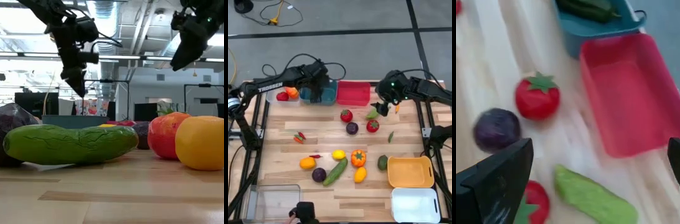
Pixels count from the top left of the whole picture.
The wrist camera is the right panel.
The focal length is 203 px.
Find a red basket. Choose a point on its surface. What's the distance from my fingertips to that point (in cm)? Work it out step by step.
Where the fingertips would meet: at (602, 147), depth ≈ 10.9 cm
Red basket: at (635, 93), depth ≈ 36.9 cm
Forward = object depth − fingertip depth = 36.9 − 10.9 = 26.0 cm
Right of the fingertips ≈ 8.5 cm
Down from the fingertips ≈ -5.5 cm
Straight-line distance = √(forward² + right² + down²) = √(26.0² + 8.5² + (-5.5)²) = 27.9 cm
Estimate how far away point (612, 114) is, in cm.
34.8
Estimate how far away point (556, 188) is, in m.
0.27
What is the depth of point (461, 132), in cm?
30.7
